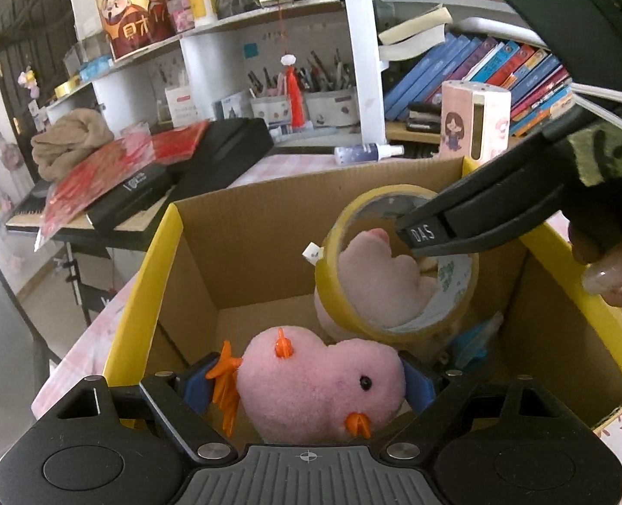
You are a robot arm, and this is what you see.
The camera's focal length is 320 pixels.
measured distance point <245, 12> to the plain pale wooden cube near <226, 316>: plain pale wooden cube not found
depth margin point <55, 176> over the open cardboard box near <239, 235>: 457 mm
can see the pink plush chick: yes
